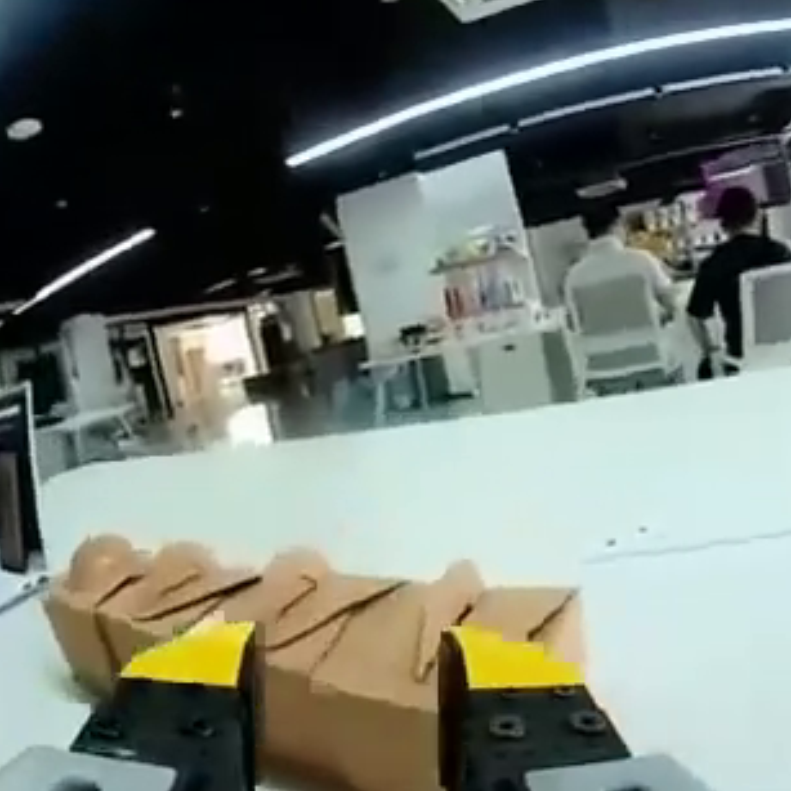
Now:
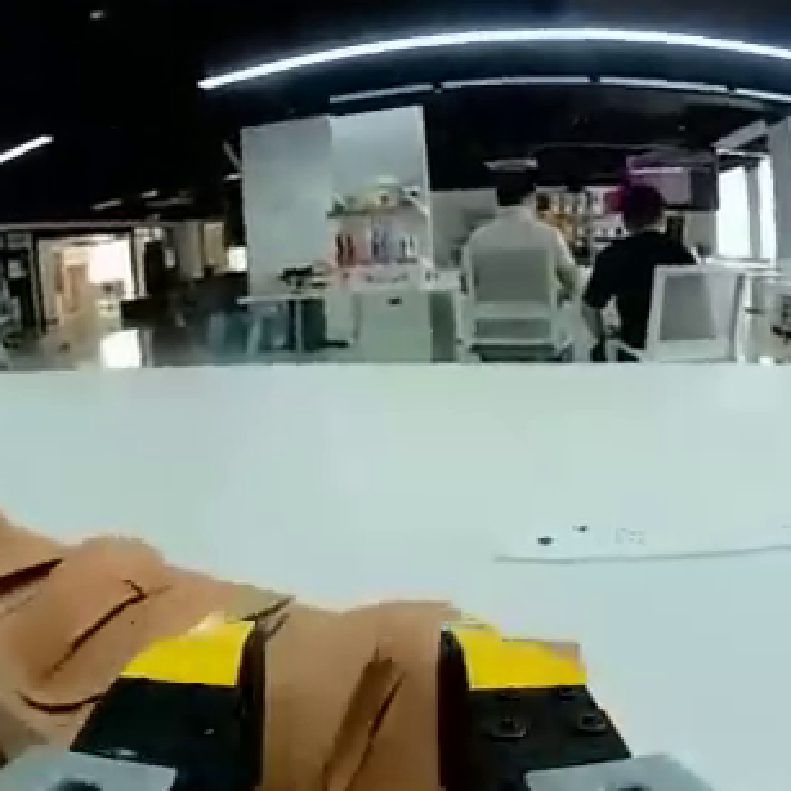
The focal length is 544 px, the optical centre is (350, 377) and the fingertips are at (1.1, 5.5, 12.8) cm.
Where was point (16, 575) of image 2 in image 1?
[230, 588]
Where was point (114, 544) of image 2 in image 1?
[299, 553]
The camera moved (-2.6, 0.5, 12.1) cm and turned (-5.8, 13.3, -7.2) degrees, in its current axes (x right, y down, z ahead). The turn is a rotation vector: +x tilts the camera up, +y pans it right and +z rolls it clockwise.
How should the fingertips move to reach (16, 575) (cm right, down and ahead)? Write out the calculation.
Same point in image 1: (230, 588)
Lens distortion: too large to triangulate
Depth by eye ≈ 18.0 cm
Right of the camera ≈ -13.6 cm
Down from the camera ≈ 8.1 cm
From the fingertips = (right, down, depth) - fingertips = (-13.6, 8.1, 18.0) - (1.1, 5.5, 12.8) = (-14.7, 2.6, 5.2) cm
Is that point where the fingertips would close? no
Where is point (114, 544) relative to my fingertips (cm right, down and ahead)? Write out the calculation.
Same point in image 1: (299, 553)
Lens distortion: too large to triangulate
Depth by eye ≈ 16.6 cm
Right of the camera ≈ -8.0 cm
Down from the camera ≈ 5.7 cm
From the fingertips = (right, down, depth) - fingertips = (-8.0, 5.7, 16.6) - (1.1, 5.5, 12.8) = (-9.1, 0.2, 3.8) cm
Is that point where the fingertips would close? no
